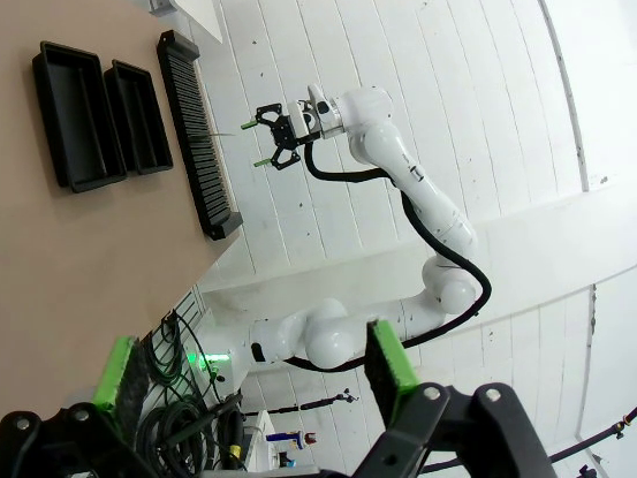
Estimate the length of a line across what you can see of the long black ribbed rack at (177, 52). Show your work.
Physical size ≈ 47.5 cm
Edges: (172, 31), (224, 237)
Size in the image = √((224 − 172)² + (237 − 31)²) = 212 px
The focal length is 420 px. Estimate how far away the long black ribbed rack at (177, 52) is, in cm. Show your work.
Depth = focal length × physical size / size in the image = 420 × 47.5 / 212 = 94.1 cm
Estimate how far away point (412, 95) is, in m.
1.926
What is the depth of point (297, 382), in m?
2.143
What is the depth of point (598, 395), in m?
1.874
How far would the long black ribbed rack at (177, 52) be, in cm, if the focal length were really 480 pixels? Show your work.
Depth = focal length × physical size / size in the image = 480 × 47.5 / 212 = 107.5 cm
